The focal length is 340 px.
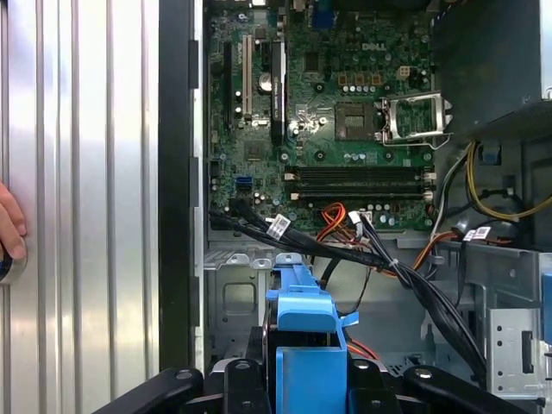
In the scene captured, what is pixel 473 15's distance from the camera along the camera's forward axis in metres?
0.311

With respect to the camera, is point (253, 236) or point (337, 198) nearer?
point (253, 236)

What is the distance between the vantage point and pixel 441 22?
370mm

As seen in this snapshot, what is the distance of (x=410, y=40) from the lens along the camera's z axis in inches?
14.86

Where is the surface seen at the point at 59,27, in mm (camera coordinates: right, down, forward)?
(-245, -211, 388)

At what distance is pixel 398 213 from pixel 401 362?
0.544ft

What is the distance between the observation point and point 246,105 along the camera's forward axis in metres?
0.359

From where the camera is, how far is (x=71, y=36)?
38.7 cm

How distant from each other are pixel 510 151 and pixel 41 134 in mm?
532

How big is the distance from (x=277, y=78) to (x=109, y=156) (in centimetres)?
21.4

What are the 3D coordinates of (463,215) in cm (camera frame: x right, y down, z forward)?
(21.2, 0.5, 38.1)

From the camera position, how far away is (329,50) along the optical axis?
0.375 m

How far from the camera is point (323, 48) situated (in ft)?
1.232

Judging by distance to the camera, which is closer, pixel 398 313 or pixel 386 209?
pixel 386 209

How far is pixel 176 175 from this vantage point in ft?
0.694

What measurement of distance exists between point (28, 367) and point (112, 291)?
127mm

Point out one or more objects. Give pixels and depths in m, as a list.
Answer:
- board [346,126]: 0.373 m

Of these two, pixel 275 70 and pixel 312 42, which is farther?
pixel 312 42
